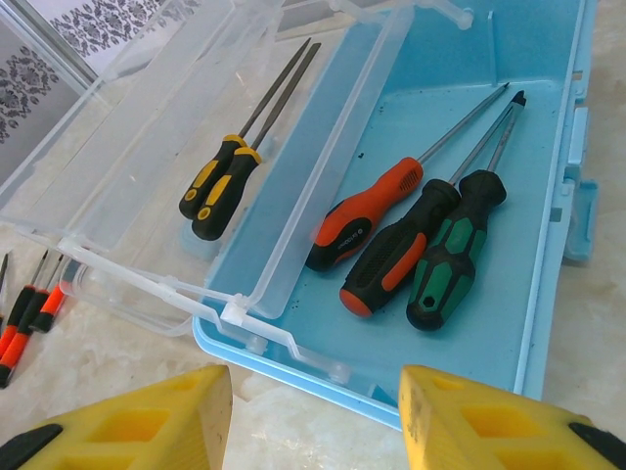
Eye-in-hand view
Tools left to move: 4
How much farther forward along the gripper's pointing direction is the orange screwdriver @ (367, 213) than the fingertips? Depth-wise, along the approach, the orange screwdriver @ (367, 213) lies in front of the fingers by 16.0 centimeters.
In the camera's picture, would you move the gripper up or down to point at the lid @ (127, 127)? In the camera picture, the vertical way to aim at the lid @ (127, 127) is up.
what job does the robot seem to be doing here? It seems to be sorting screwdrivers into or out of a plastic box.
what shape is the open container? Rectangular
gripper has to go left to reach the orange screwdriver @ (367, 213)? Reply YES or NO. NO
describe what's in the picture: An open blue plastic box with a clear lid sits on a pale marbled surface, with screwdrivers in the box, on the lid side and off to the left, and yellow gripper fingers at the bottom edge.
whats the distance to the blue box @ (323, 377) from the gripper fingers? The distance separating the blue box @ (323, 377) from the fingertips is 6.6 centimeters.
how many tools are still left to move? There are 4 tools left to move.
